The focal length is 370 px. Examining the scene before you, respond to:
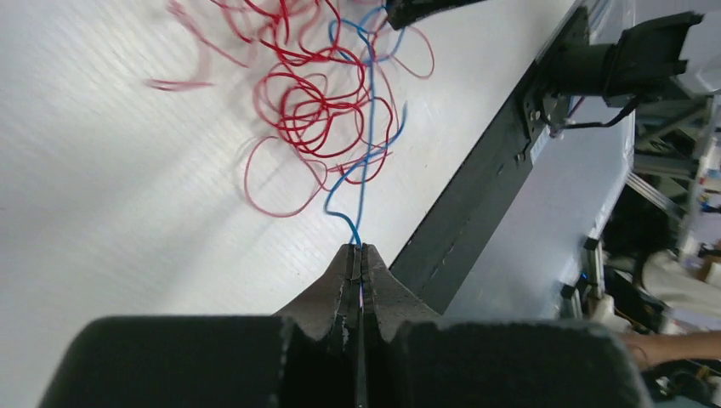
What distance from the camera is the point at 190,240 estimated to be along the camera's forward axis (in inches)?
8.59

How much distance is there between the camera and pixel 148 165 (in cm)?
19.3

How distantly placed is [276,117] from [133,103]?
0.265 ft

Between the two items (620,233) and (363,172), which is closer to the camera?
(363,172)

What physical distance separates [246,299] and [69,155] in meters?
0.135

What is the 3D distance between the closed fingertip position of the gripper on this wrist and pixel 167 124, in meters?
0.131

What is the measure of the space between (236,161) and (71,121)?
0.082 metres

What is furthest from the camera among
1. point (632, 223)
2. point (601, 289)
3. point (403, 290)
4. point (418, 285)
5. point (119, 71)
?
point (632, 223)

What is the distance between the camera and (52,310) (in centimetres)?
18.0

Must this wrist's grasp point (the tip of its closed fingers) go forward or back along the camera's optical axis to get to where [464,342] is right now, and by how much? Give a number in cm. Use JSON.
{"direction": "back", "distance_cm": 11.9}

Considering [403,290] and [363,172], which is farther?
[363,172]

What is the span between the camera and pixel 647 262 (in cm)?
281.9

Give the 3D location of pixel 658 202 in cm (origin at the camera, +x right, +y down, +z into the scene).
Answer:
(228.8, -3.6, 280.5)

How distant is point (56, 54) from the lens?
158 mm

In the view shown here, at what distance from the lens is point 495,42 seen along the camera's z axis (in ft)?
1.252

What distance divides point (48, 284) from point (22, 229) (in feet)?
0.098

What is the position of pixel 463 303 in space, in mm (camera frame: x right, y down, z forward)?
(128, 124, 474)

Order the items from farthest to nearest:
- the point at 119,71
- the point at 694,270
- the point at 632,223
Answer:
the point at 632,223 → the point at 694,270 → the point at 119,71

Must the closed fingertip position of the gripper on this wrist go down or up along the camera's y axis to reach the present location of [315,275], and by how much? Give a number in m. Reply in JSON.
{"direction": "down", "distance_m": 0.036}

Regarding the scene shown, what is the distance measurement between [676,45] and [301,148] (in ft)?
1.374

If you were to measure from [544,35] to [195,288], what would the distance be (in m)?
0.475

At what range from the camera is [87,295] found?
0.189 metres

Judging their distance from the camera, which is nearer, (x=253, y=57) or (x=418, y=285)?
(x=253, y=57)

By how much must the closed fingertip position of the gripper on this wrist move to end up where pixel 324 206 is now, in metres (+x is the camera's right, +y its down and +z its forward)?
(-0.030, -0.019, 0.131)

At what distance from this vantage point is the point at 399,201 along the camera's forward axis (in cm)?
33.8

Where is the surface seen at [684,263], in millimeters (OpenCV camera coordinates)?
(2361, 413, 2661)

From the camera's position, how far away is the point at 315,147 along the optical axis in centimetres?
26.2
